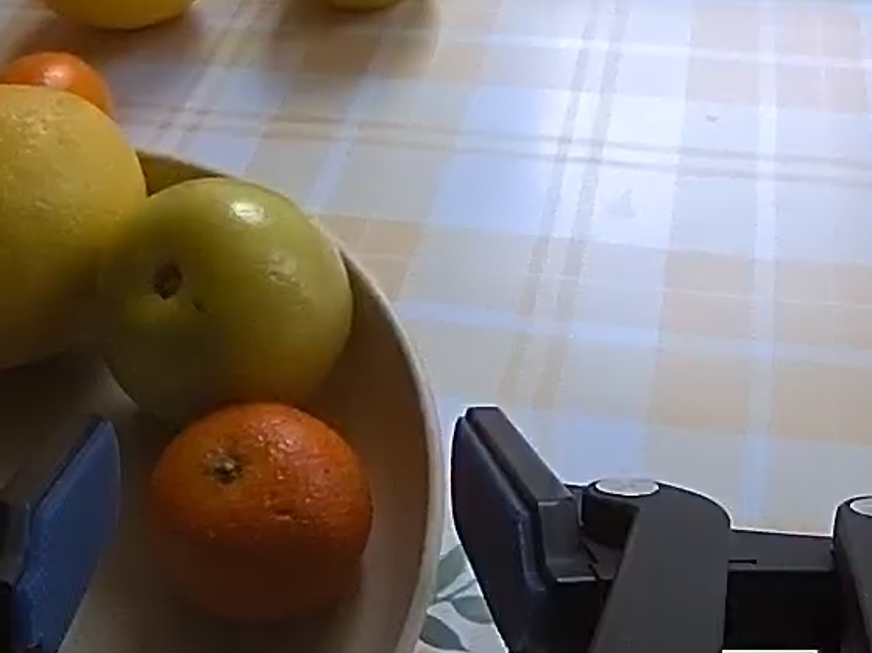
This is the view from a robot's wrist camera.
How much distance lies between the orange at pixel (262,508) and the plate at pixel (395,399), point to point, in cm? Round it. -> 3 cm
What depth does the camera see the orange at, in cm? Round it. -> 17 cm
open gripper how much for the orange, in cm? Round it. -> 4 cm
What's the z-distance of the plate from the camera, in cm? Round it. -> 20 cm
